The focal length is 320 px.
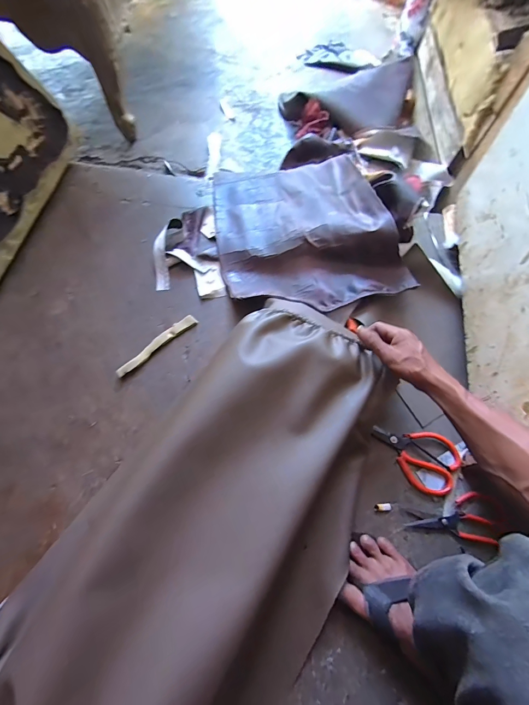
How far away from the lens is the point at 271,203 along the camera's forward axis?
74.4cm

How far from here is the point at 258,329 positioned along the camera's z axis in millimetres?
529

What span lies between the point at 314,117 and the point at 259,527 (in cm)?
116.2

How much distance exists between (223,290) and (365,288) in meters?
0.291

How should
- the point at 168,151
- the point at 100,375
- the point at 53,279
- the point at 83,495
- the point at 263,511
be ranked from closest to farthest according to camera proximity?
the point at 263,511, the point at 83,495, the point at 100,375, the point at 53,279, the point at 168,151

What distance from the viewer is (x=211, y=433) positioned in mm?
494

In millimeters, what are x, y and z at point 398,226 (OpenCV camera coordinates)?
(261, -246, 621)

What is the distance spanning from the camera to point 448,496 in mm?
551

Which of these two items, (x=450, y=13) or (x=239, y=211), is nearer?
(x=239, y=211)

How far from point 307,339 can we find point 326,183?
46.3cm

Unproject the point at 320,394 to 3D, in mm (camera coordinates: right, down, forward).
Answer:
(87, 66, 496)

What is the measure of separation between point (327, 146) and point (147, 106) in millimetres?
676

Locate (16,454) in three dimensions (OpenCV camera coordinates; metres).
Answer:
(-0.423, 0.174, 0.543)

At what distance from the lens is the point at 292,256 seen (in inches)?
26.34

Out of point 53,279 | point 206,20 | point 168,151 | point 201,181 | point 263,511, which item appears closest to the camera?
point 263,511

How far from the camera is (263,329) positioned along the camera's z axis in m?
0.533

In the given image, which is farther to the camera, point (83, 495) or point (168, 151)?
point (168, 151)

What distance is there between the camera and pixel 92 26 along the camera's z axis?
770 millimetres

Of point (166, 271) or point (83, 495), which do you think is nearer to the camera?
point (83, 495)

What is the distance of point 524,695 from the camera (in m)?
0.153

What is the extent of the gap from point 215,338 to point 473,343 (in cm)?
47.9

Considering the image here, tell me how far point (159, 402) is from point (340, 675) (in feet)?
1.637

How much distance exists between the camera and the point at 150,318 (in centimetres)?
65.3
